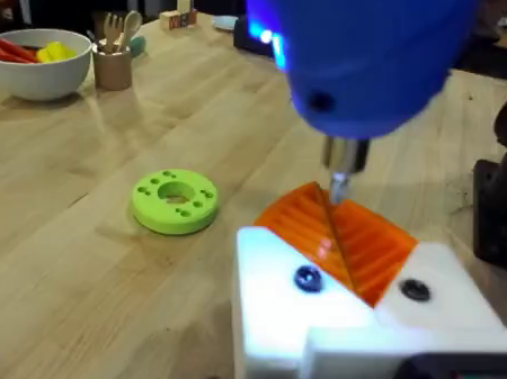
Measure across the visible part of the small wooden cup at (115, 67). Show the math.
Real size ≈ 5.6 cm
Opposite edges: (94, 67), (131, 67)
Size in pixels = 131 - 94 = 37 px
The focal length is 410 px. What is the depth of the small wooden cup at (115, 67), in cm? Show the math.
Depth = focal length · real size / size in pixels = 410 · 5.6 / 37 = 62.1 cm
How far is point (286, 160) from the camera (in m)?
0.524
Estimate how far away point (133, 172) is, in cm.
47.9
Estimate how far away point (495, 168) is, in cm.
52.5
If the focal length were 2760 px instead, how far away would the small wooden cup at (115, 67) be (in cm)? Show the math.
Depth = focal length · real size / size in pixels = 2760 · 5.6 / 37 = 417.7 cm
